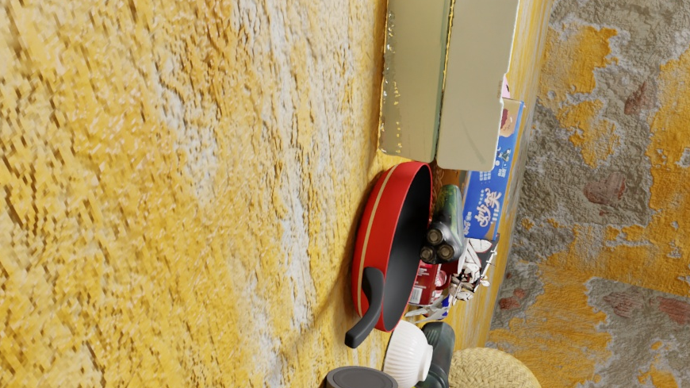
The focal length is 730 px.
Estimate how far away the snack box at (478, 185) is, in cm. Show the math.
Edges: (505, 97), (474, 239)
True span ≈ 21.6 cm
Span in the image = √((505 - 474)² + (239 - 97)²) = 145 px
Distance from the camera = focal length · true span / span in the image = 730 · 21.6 / 145 = 108.7 cm
